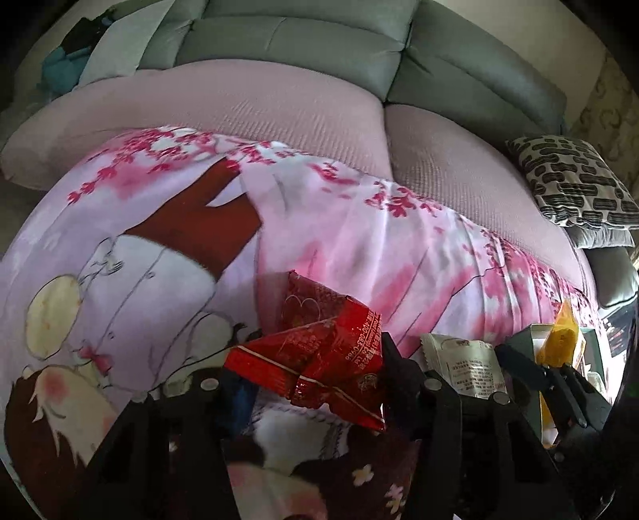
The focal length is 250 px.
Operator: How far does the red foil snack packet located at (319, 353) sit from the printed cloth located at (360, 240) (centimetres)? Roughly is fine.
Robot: 12 centimetres.
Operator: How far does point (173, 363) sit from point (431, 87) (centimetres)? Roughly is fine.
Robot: 88 centimetres.
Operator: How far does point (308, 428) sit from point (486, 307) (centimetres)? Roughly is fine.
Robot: 18 centimetres.
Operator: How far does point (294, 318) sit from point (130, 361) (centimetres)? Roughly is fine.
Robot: 9 centimetres.
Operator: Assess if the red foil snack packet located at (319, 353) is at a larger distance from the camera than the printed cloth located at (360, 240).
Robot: No.
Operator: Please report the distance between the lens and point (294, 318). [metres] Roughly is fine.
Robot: 0.12 metres.
